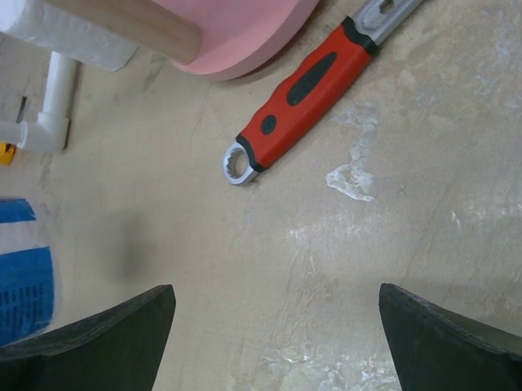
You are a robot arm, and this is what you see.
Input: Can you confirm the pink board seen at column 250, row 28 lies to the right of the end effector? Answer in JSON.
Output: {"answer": false}
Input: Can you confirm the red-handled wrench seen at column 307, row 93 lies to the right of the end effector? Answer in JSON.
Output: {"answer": true}
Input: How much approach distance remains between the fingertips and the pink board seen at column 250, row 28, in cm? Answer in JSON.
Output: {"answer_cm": 16.3}
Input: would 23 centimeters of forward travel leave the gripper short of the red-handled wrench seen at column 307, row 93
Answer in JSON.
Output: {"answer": false}
